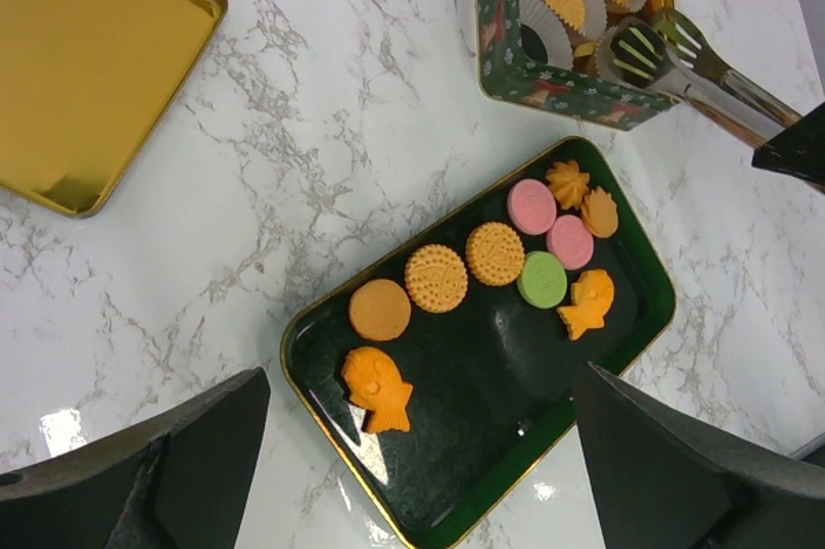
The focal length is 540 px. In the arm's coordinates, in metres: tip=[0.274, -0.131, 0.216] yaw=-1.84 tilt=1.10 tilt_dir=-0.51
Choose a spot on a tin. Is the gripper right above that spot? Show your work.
Tin: at (553, 84)
Where the gripper would land: (291, 393)
Error right in the picture ≈ 0.186 m
Error up in the picture ≈ 0.234 m
Picture right, in the arm's axes = (cos(yaw), sin(yaw)) = (cos(-1.84), sin(-1.84)) = (-0.266, -0.964)
Picture up, in the arm's axes = (-sin(yaw), cos(yaw)) = (0.964, -0.266)
Move = error right · picture right + error up · picture up = 0.186 · (-0.266, -0.964) + 0.234 · (0.964, -0.266) = (0.176, -0.242) m
New position = tip + move = (0.274, -0.131) + (0.176, -0.242) = (0.450, -0.373) m
Distance to move = √(0.176² + (-0.242)²) = 0.299 m
Lined up (within 0.02 m)? 0.299 ≥ 0.02, so no
